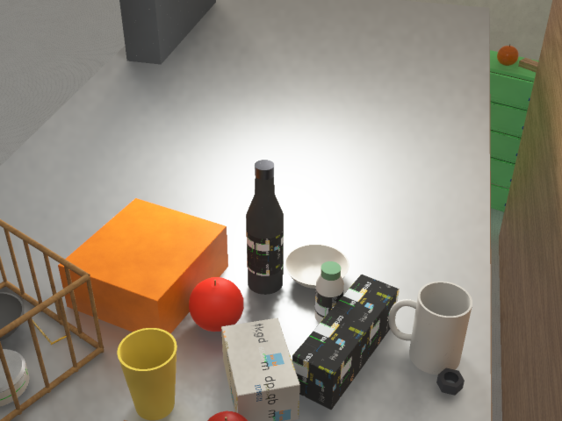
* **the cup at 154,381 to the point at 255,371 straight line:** 5 in
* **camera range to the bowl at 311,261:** 49 in
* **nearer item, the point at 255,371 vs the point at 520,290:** the point at 255,371
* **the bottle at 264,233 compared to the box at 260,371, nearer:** the box
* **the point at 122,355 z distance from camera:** 37 in
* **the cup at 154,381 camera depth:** 37 in
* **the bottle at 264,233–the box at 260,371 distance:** 9 in
